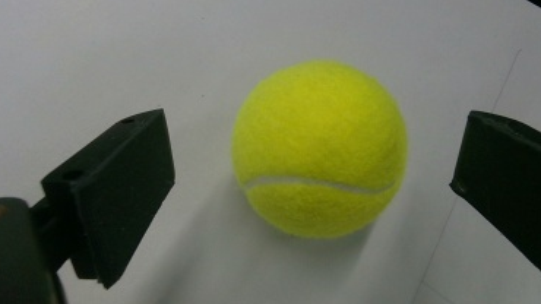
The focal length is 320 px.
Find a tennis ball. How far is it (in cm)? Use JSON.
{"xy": [318, 141], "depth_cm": 9.1}
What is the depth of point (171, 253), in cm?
12.8
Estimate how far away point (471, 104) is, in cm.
19.6
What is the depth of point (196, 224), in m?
0.13
